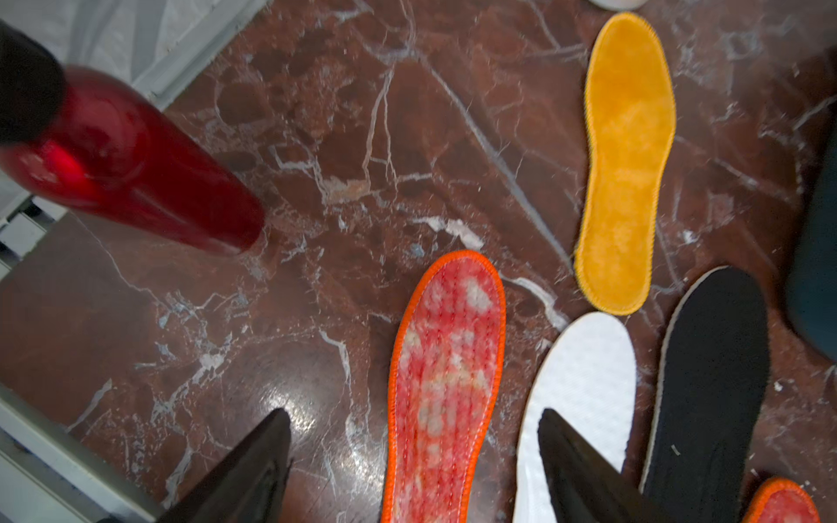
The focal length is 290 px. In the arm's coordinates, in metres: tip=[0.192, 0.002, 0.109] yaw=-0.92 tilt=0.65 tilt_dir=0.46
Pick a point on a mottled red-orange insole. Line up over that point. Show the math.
Mottled red-orange insole: pixel (446, 367)
Where the gripper would land: (397, 371)
Error right in the picture ~ 0.032 m
Error up in the picture ~ 0.001 m
Picture right, in the arm's axes = (cos(yaw), sin(yaw)) = (cos(-0.92), sin(-0.92)) = (0.606, -0.796)
Picture up, in the arm's axes = (-sin(yaw), cos(yaw)) = (0.796, 0.606)
Move = error right * picture right + error up * picture up = 0.032 * (0.606, -0.796) + 0.001 * (0.796, 0.606) = (0.020, -0.025) m
Goal = tip + move = (0.192, 0.002) + (0.020, -0.025) = (0.212, -0.023) m
Length of the move = sqrt(0.020**2 + (-0.025)**2) = 0.032 m
Lined up to begin with (within 0.02 m)? 0.032 >= 0.02, so no
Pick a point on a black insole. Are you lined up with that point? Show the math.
Black insole: pixel (716, 351)
Where the gripper would land: (397, 371)
Error right in the picture ~ 0.234 m
Error up in the picture ~ 0.007 m
Picture right, in the arm's axes = (cos(yaw), sin(yaw)) = (cos(-0.92), sin(-0.92)) = (0.606, -0.796)
Picture up, in the arm's axes = (-sin(yaw), cos(yaw)) = (0.796, 0.606)
Move = error right * picture right + error up * picture up = 0.234 * (0.606, -0.796) + 0.007 * (0.796, 0.606) = (0.147, -0.182) m
Goal = tip + move = (0.192, 0.002) + (0.147, -0.182) = (0.339, -0.180) m
Length of the move = sqrt(0.147**2 + (-0.182)**2) = 0.234 m
Lined up (within 0.02 m)? 0.234 >= 0.02, so no
